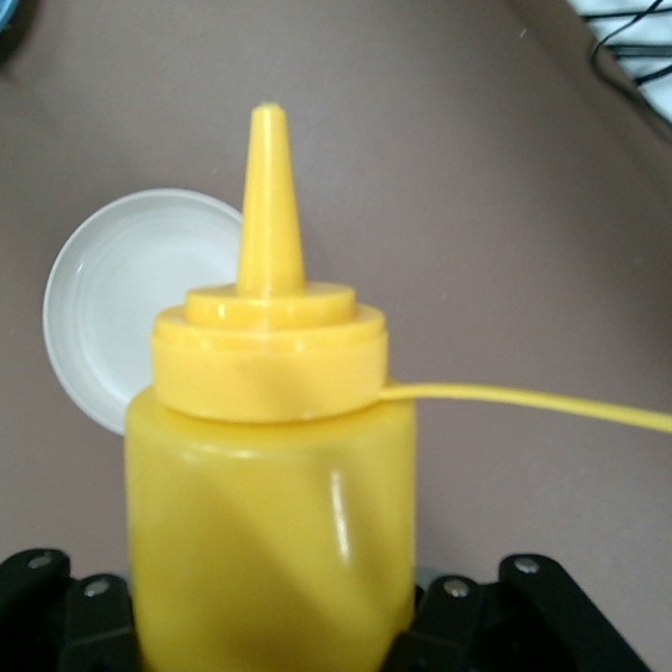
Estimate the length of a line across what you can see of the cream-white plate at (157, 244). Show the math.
True span ≈ 18.9 cm
Edge pixels: (60, 383), (199, 193)
Span in pixels = √((199 - 60)² + (383 - 193)²) = 235 px
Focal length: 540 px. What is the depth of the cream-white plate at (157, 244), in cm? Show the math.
Distance from the camera = focal length · true span / span in pixels = 540 · 18.9 / 235 = 43.4 cm
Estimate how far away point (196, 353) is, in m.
0.084
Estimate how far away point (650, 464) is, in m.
0.440
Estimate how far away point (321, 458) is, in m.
0.084
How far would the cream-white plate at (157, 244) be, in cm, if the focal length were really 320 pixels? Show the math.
Distance from the camera = focal length · true span / span in pixels = 320 · 18.9 / 235 = 25.7 cm
